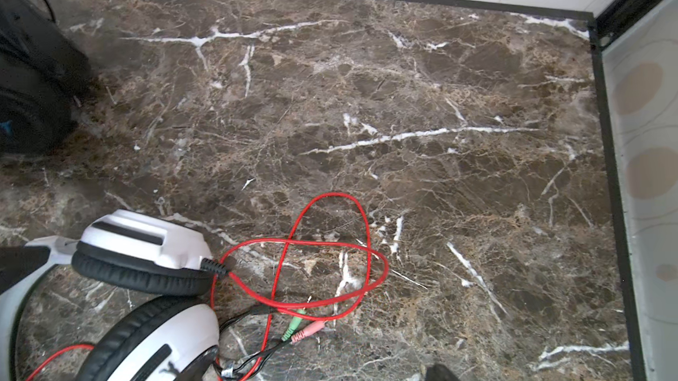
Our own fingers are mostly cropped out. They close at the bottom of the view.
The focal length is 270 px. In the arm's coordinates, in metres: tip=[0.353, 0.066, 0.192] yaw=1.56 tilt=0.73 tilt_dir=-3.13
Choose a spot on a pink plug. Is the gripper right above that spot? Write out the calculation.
Pink plug: pixel (318, 325)
Going straight down, the gripper lands at: (316, 330)
Error right in the picture ≈ 0.002 m
Error up in the picture ≈ 0.005 m
Picture right, in the arm's axes = (cos(yaw), sin(yaw)) = (cos(1.56), sin(1.56)) = (0.011, 1.000)
Picture up, in the arm's axes = (-sin(yaw), cos(yaw)) = (-1.000, 0.011)
Move = error right × picture right + error up × picture up = 0.002 × (0.011, 1.000) + 0.005 × (-1.000, 0.011) = (-0.005, 0.002) m
Target = tip + move = (0.353, 0.066) + (-0.005, 0.002) = (0.348, 0.068) m
Distance to move = √((-0.005)² + 0.002²) = 0.005 m
Lined up (within 0.02 m)? 0.005 < 0.02, so yes
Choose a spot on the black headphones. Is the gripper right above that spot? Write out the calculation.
Black headphones: pixel (8, 71)
Going straight down, the gripper lands at: (316, 330)
Error right in the picture ≈ -0.273 m
Error up in the picture ≈ 0.213 m
Picture right, in the arm's axes = (cos(yaw), sin(yaw)) = (cos(1.56), sin(1.56)) = (0.011, 1.000)
Picture up, in the arm's axes = (-sin(yaw), cos(yaw)) = (-1.000, 0.011)
Move = error right × picture right + error up × picture up = -0.273 × (0.011, 1.000) + 0.213 × (-1.000, 0.011) = (-0.216, -0.271) m
Target = tip + move = (0.353, 0.066) + (-0.216, -0.271) = (0.137, -0.205) m
Distance to move = √((-0.216)² + (-0.271)²) = 0.347 m
Lined up (within 0.02 m)? 0.347 ≥ 0.02, so no
